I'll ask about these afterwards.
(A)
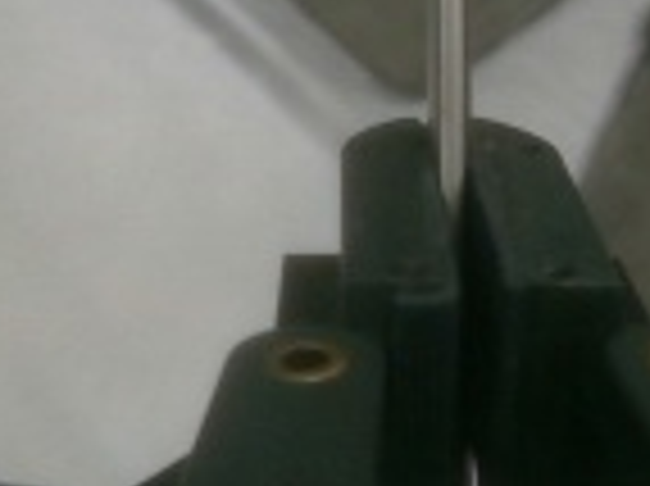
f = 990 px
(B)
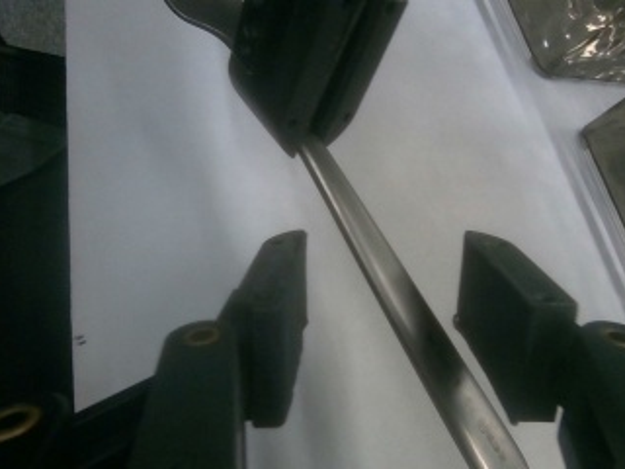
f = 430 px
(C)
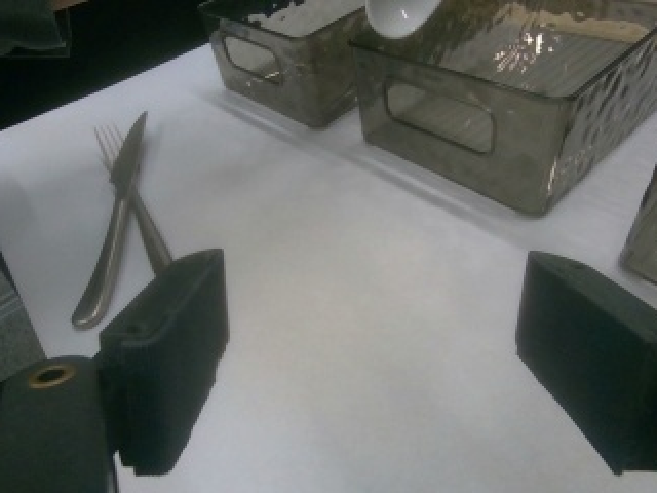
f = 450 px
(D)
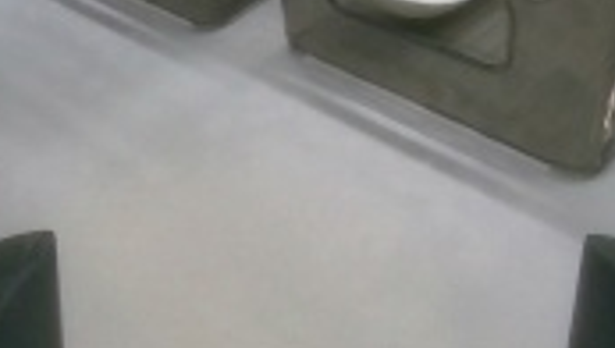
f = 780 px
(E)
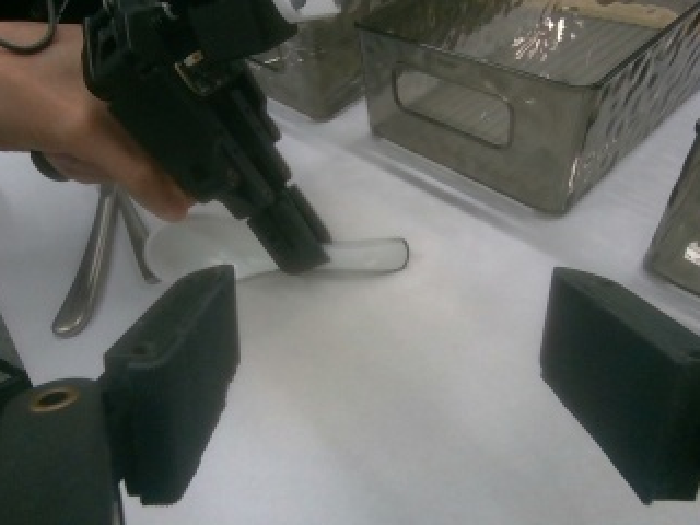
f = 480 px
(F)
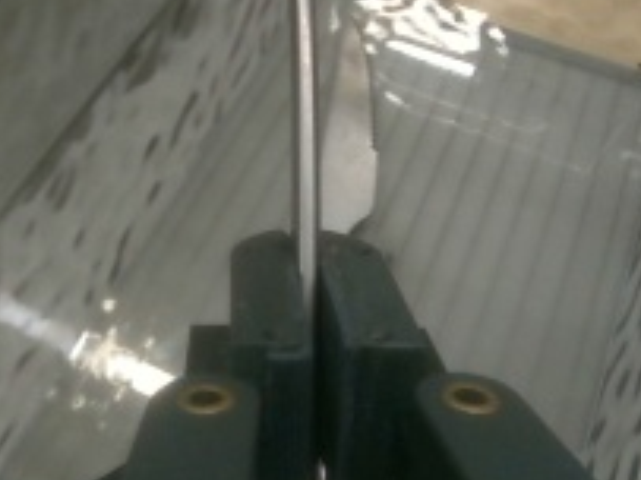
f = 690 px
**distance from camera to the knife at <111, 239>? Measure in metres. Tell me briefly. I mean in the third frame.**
Close to 0.305 m.

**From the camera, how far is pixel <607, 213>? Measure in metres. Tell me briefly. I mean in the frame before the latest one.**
Close to 0.258 m.

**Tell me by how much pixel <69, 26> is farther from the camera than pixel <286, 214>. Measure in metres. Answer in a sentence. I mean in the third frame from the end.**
That's about 0.116 m.

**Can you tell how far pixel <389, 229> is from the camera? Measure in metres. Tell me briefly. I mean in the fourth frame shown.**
Somewhere near 0.264 m.

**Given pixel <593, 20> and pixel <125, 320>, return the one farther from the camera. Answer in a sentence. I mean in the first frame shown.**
Pixel <593, 20> lies farther out.

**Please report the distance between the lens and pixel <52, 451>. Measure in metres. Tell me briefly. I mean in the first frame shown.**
0.200 m from the camera.

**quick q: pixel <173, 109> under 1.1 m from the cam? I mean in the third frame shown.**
yes

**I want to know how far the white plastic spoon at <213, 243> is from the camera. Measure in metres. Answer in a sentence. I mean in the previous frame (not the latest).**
Its depth is about 0.262 m.

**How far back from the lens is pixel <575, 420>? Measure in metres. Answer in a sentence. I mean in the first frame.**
I'd estimate 0.076 m.

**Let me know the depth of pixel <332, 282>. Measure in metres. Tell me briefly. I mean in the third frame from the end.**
Roughly 0.248 m from the viewpoint.

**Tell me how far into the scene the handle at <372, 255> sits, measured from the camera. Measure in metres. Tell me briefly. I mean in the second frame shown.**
Roughly 0.096 m from the viewpoint.

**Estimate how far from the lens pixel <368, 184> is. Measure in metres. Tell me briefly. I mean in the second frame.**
About 0.175 m from the camera.

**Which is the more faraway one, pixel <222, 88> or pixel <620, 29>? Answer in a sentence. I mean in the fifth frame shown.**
It would be pixel <620, 29>.

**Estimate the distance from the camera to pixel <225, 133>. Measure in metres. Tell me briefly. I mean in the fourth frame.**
Maybe 0.311 m.

